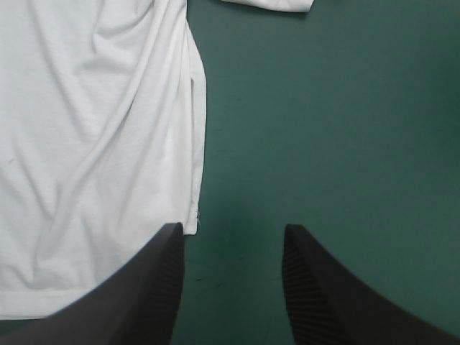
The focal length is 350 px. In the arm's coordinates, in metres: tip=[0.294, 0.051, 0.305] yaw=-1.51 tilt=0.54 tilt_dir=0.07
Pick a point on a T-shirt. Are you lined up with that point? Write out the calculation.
T-shirt: pixel (87, 129)
Spot straight below the gripper: (229, 230)
Offset right in the picture ~ -0.142 m
Offset up in the picture ~ 0.093 m
Picture right, in the arm's axes = (cos(yaw), sin(yaw)) = (cos(-1.51), sin(-1.51)) = (0.061, -0.998)
Picture up, in the arm's axes = (-sin(yaw), cos(yaw)) = (0.998, 0.061)
Move = offset right * picture right + offset up * picture up = -0.142 * (0.061, -0.998) + 0.093 * (0.998, 0.061) = (0.084, 0.147) m
New position = tip + move = (0.294, 0.051) + (0.084, 0.147) = (0.378, 0.198) m
Length of the move = sqrt(0.084**2 + 0.147**2) = 0.169 m
Lined up (within 0.02 m)? 0.169 >= 0.02, so no
